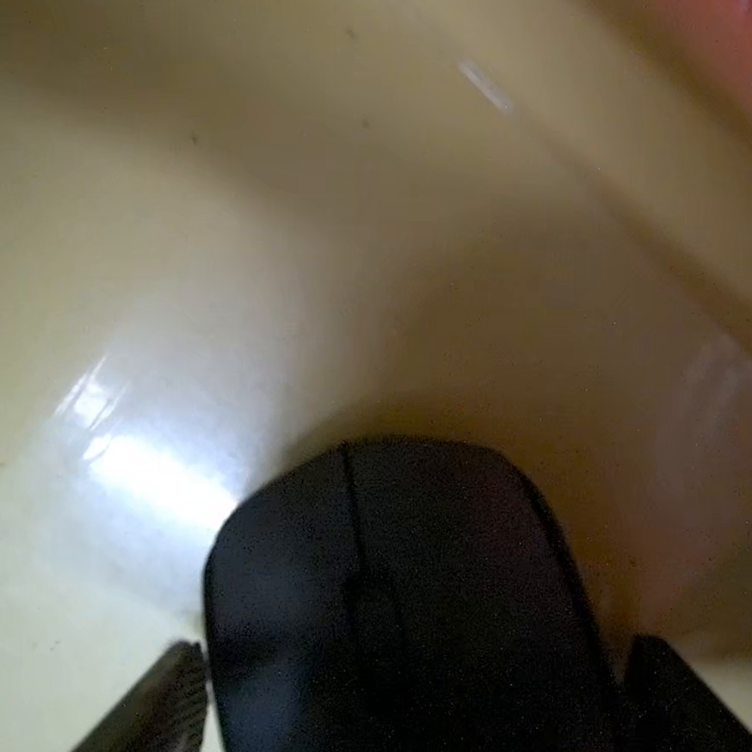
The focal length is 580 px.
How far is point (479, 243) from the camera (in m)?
0.087
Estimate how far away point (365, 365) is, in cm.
9.2
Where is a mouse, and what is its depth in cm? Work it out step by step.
Pixel: (347, 666)
Endpoints: (212, 702), (601, 639)
Span in the image = √((601 − 212)² + (702 − 639)²) = 394 px
True span ≈ 5.7 cm
Depth = focal length × true span / span in the image = 580 × 5.7 / 394 = 8.4 cm
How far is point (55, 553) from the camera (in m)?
0.102
